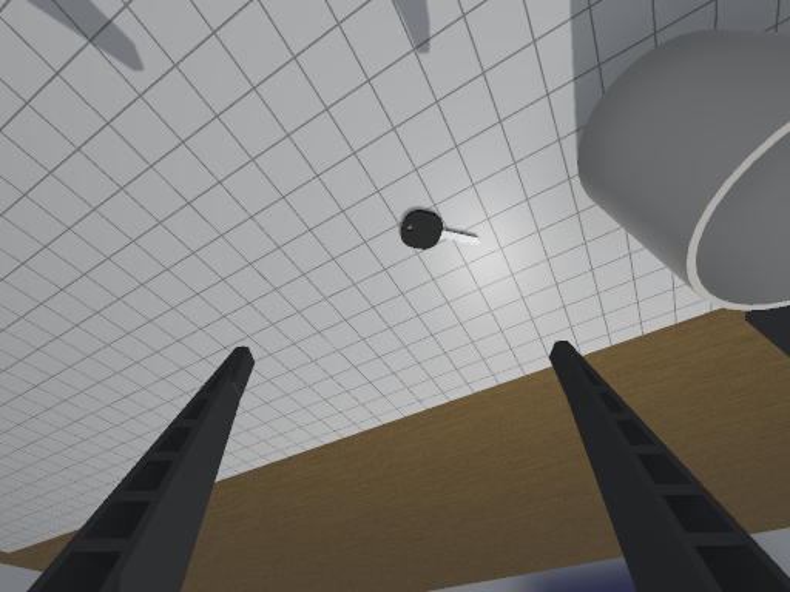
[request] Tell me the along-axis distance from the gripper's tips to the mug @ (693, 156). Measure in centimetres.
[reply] 3.9 centimetres
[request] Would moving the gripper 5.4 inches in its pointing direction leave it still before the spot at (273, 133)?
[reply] no
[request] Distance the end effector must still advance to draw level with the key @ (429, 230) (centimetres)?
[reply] 10.6 centimetres
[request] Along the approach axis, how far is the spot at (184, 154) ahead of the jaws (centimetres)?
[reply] 10.5 centimetres
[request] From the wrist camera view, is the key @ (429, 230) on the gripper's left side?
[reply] no
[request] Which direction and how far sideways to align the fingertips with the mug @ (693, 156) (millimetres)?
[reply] 101 millimetres to the right
